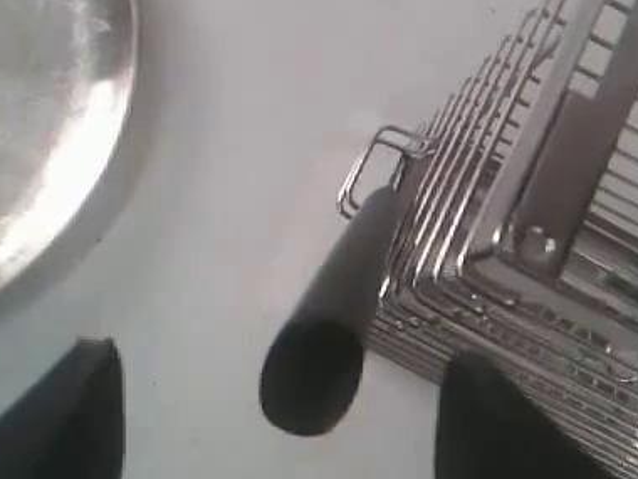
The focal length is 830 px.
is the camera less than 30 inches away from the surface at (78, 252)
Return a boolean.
True

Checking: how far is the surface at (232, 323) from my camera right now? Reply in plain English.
Around 14.0 inches.

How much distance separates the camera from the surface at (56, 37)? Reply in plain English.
The depth is 14.3 inches.

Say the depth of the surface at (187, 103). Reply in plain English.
Close to 14.7 inches.

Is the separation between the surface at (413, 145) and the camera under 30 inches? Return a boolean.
True

